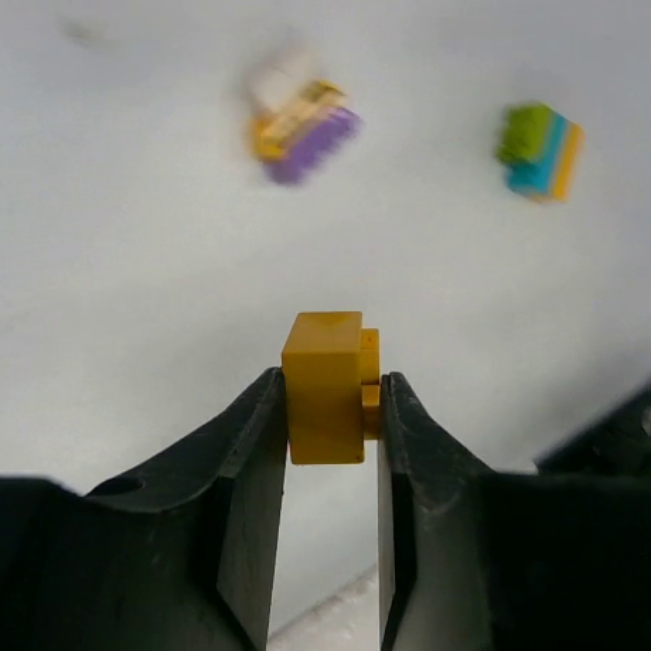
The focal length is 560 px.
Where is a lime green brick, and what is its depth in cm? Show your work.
Pixel: (528, 121)
Opposite edges: (518, 161), (532, 104)
Apparent size = √((532 − 518)² + (161 − 104)²) = 59 px
Physical size ≈ 4.5 cm
Distance from the camera = focal length × physical size ÷ apparent size = 560 × 4.5 ÷ 59 = 42.7 cm
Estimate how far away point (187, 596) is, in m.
0.062
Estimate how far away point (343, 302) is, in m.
0.409
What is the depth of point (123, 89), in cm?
31.0
